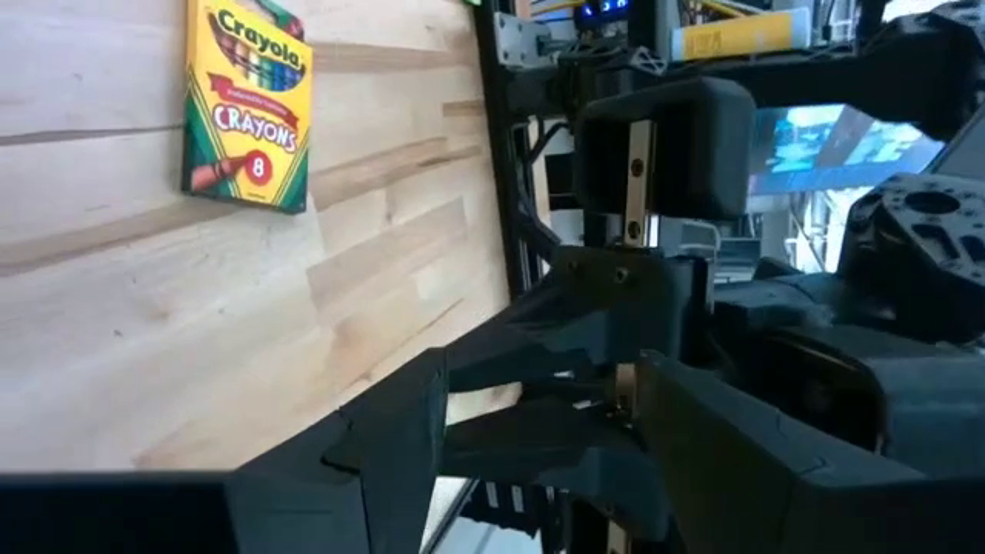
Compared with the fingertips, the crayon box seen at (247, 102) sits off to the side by fourteen centimetres left.
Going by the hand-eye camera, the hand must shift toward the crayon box up.
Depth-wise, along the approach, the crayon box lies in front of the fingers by seventeen centimetres.
